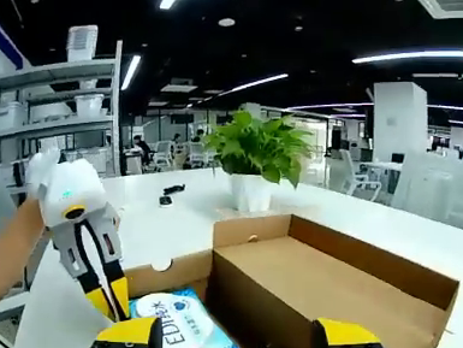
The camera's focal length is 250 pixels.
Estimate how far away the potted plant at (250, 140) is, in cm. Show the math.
True span ≈ 23.6 cm
Edge pixels: (233, 119), (280, 178)
Span in pixels = sqrt((280 - 233)^2 + (178 - 119)^2) = 75 px
Depth = focal length * true span / span in pixels = 250 * 23.6 / 75 = 78.7 cm
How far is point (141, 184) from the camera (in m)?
1.375
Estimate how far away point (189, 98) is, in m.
5.158
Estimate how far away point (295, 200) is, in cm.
100.5
